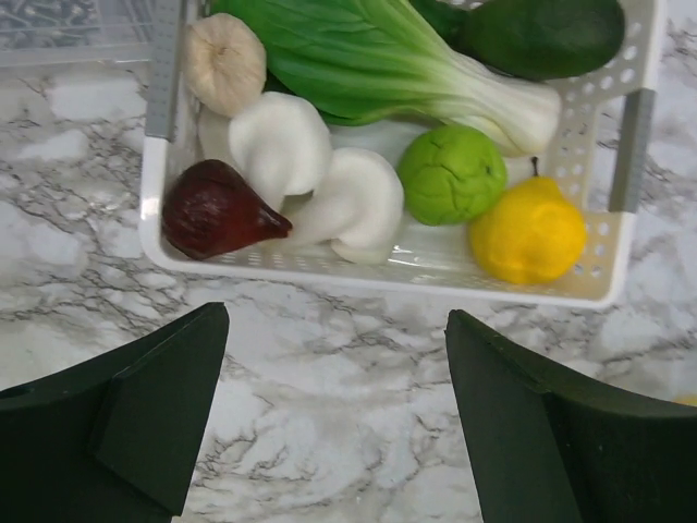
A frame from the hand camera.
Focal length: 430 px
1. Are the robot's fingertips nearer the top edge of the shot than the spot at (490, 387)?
Yes.
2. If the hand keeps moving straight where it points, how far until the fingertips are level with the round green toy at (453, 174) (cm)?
Looks like 13.0 cm.
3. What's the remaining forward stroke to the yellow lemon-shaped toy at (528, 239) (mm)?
I'd say 113 mm.
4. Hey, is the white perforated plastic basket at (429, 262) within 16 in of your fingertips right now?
Yes
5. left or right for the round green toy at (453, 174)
The round green toy at (453, 174)? right.
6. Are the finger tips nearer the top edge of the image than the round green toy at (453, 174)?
No.
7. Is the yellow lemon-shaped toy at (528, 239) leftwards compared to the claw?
No
